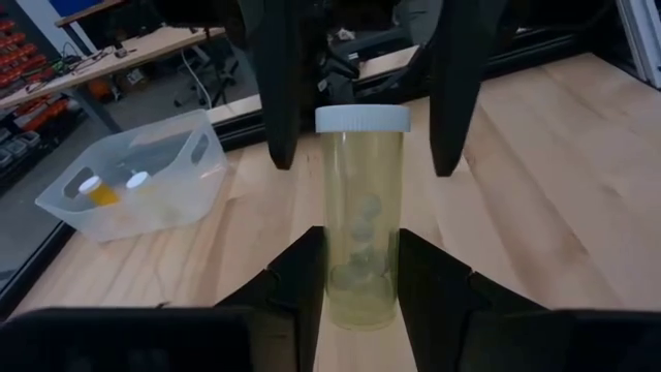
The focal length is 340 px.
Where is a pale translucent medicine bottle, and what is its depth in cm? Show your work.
Position in the image: (360, 207)
Opposite edges: (363, 104), (363, 328)
Apparent size = 328 - 104 = 224 px
Actual size: about 6.1 cm
Depth = focal length * actual size / apparent size = 340 * 6.1 / 224 = 9.3 cm
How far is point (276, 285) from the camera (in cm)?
6.7
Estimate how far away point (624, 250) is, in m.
0.228
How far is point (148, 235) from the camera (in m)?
0.407
